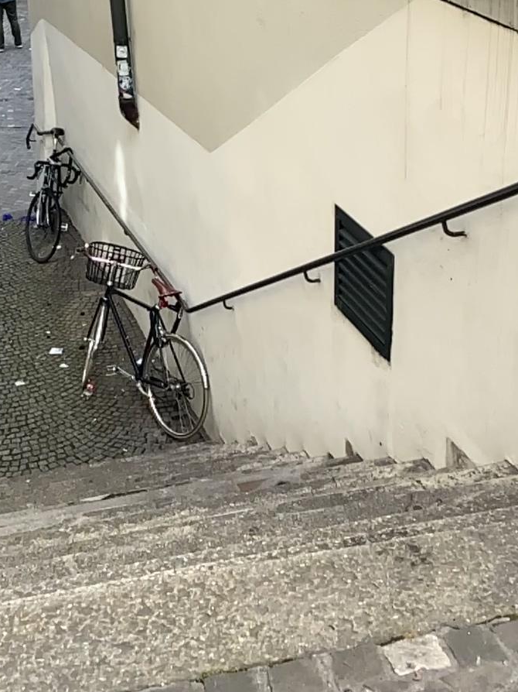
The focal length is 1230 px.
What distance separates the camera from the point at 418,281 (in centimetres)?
449

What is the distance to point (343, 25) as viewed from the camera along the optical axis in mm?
4559

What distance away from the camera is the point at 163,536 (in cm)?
331

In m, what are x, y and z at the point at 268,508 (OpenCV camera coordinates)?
(0.03, 0.47, 3.65)

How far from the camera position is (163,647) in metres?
2.26

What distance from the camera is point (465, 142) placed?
394cm

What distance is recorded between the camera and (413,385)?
469 cm

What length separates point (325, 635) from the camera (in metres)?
2.27

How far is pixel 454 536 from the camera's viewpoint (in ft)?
8.38

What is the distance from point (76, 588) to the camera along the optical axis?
2.53m
